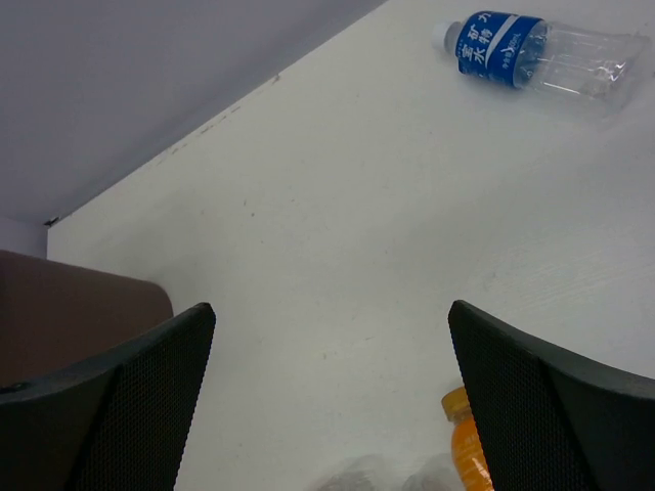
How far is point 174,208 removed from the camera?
682mm

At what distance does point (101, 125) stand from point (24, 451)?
2.485 feet

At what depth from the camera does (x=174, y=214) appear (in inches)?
26.74

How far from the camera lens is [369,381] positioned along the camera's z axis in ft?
1.474

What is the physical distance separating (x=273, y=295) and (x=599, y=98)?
1.400ft

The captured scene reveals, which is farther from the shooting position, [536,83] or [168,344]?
[536,83]

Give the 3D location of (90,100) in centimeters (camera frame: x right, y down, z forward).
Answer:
(-38.7, -23.9, 62.8)

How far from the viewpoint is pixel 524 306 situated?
1.269ft

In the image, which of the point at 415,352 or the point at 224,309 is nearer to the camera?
the point at 415,352

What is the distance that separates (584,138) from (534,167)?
5.1cm

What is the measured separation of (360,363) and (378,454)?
9.6 cm

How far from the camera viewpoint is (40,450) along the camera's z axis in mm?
60

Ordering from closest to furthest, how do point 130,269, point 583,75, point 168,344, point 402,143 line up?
point 168,344 → point 583,75 → point 402,143 → point 130,269

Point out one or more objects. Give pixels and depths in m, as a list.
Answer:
- orange bottle (466, 440): 0.342 m

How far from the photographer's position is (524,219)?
40.2 centimetres

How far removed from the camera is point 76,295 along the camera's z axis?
1.631 ft

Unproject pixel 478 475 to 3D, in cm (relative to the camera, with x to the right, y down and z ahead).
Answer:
(11.7, 18.4, 32.8)

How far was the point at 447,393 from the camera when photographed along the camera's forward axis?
15.98 inches
